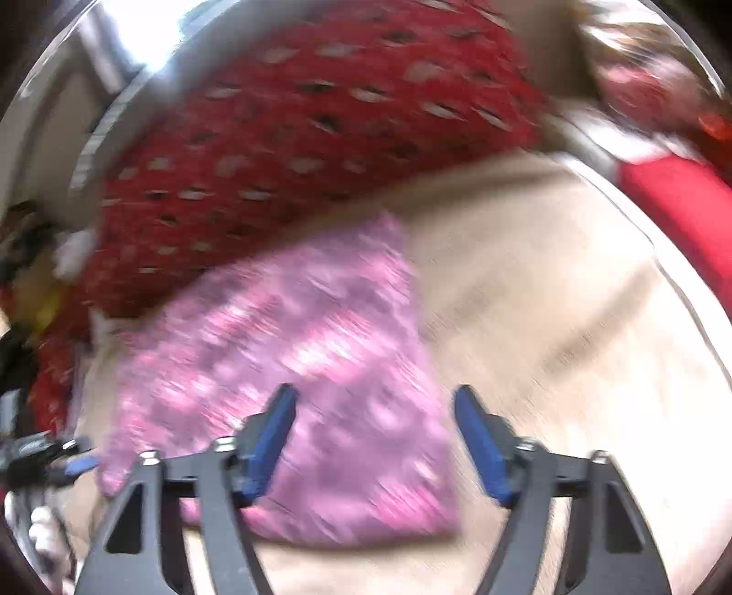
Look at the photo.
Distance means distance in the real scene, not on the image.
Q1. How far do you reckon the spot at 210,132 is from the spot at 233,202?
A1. Estimated: 11.0 centimetres.

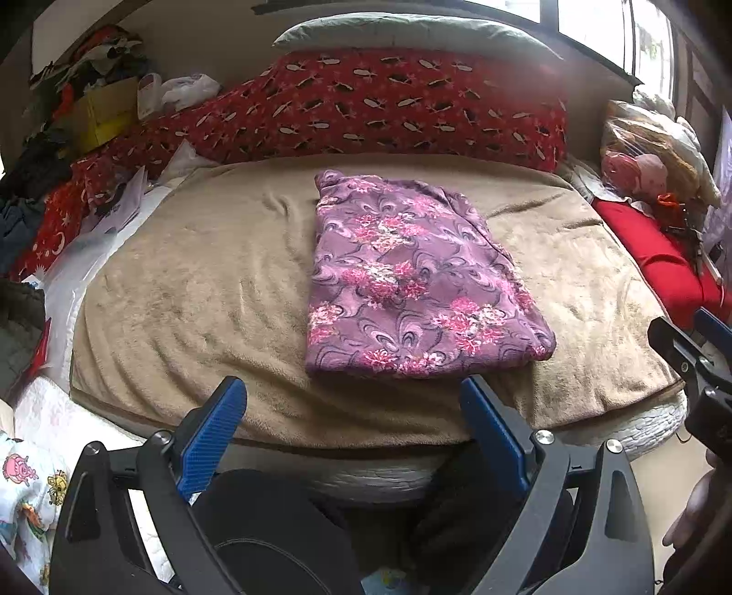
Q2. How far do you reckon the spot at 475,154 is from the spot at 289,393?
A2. Estimated: 67.2 centimetres.

